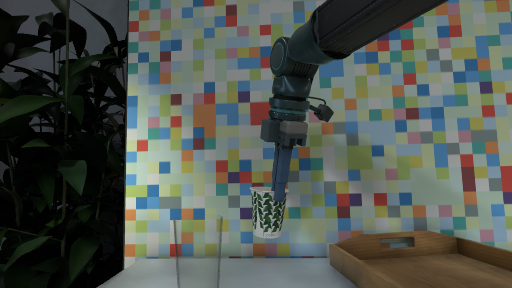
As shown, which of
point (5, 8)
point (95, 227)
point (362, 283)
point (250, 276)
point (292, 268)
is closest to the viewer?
point (362, 283)

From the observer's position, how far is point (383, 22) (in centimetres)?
31.7

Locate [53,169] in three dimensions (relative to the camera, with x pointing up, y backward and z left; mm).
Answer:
(-80, -913, 632)

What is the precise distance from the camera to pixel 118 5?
150.2 centimetres

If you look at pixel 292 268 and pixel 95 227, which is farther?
pixel 95 227

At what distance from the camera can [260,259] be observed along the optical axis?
26.73 inches

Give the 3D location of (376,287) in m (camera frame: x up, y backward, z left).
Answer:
(-0.218, -0.445, -0.183)

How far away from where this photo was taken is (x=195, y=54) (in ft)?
2.484

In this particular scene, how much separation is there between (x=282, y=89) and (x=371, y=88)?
350 millimetres

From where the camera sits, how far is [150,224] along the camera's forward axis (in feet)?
2.380

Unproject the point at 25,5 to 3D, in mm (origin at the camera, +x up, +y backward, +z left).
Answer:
(722, -1526, 1202)

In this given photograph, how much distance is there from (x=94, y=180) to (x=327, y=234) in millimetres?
697

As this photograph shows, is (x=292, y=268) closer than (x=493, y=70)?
Yes

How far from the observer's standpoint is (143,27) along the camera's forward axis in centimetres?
77.4

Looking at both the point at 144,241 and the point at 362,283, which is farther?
the point at 144,241

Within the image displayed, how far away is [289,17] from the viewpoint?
29.50 inches

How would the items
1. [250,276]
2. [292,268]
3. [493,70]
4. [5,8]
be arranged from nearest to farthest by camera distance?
1. [250,276]
2. [292,268]
3. [493,70]
4. [5,8]

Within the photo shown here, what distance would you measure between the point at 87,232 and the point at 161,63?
590mm

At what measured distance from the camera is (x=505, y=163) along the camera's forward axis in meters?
0.683

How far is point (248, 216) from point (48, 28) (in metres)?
0.804

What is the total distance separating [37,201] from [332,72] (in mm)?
860

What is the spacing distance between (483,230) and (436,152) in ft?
0.667

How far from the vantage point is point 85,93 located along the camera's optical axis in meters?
1.001
